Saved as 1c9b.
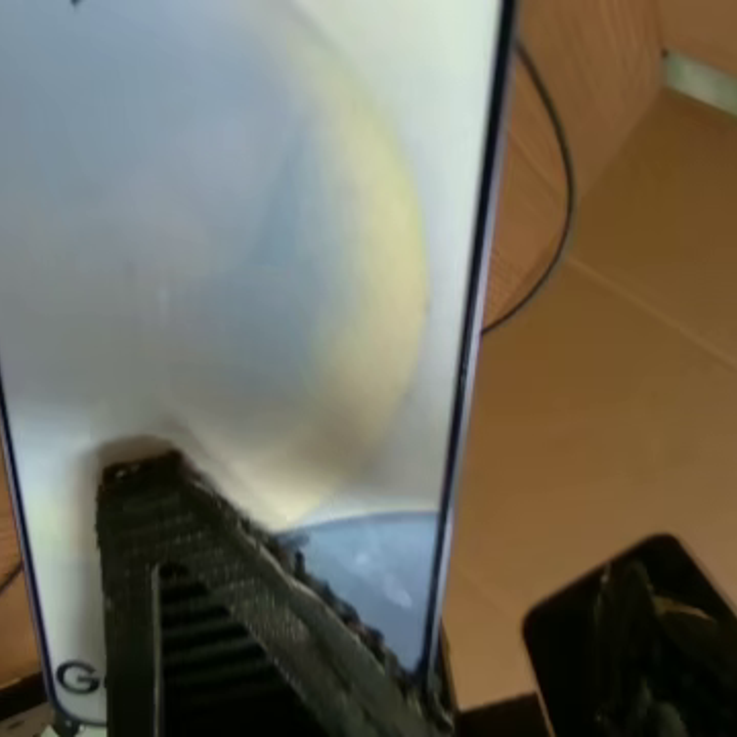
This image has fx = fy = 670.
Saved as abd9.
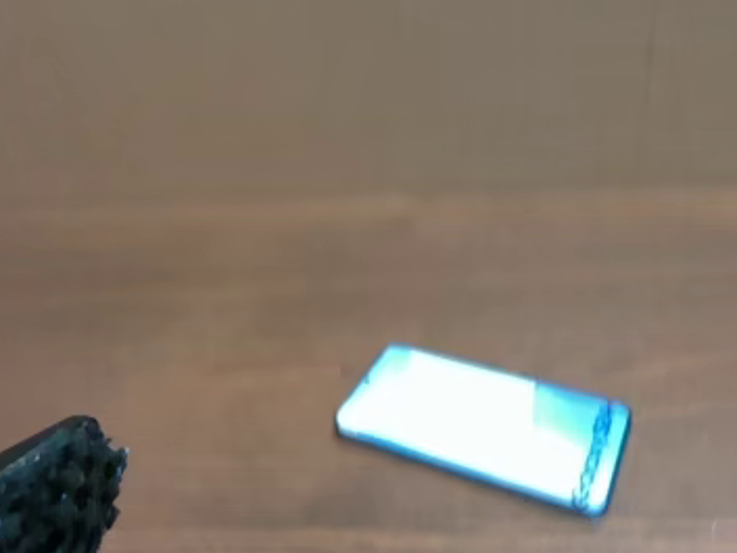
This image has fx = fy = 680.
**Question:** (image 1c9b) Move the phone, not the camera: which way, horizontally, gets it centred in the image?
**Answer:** right

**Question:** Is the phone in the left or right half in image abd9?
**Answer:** right

